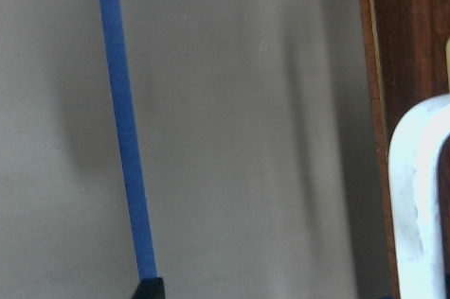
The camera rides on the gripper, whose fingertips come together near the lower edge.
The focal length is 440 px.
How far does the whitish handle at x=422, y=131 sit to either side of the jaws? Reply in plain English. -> Just about 38 millimeters right.
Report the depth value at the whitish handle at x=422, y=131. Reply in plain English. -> It's about 139 millimeters away.
